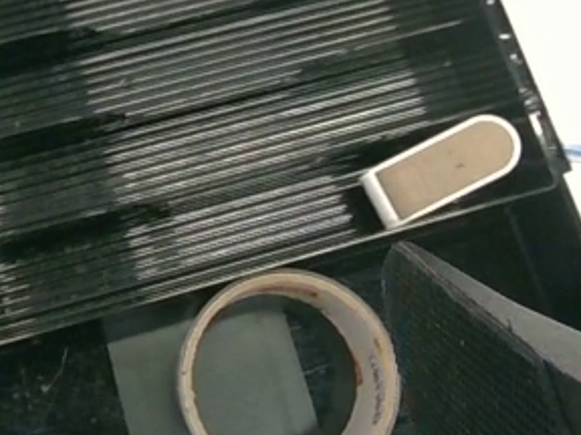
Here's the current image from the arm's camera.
> Please tell me the depth of the surface at (11, 99) as seen from the camera. Answer in a sentence.
The camera is 0.348 meters from the surface at (11, 99).
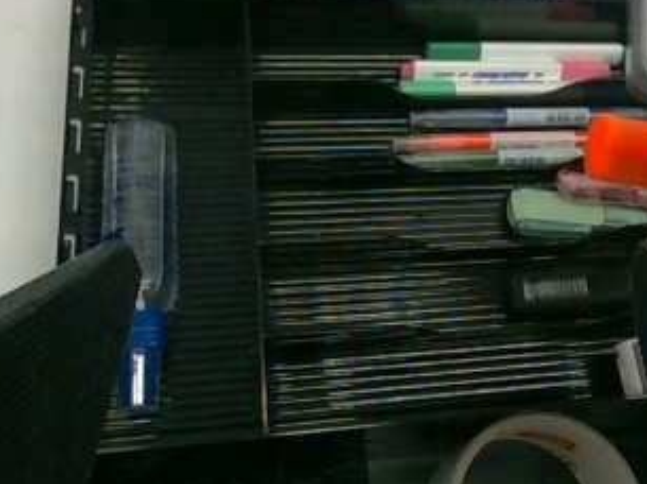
> Please tell me the depth of the surface at (15, 22) as seen from the camera. Answer in a sentence.
The camera is 0.440 meters from the surface at (15, 22).
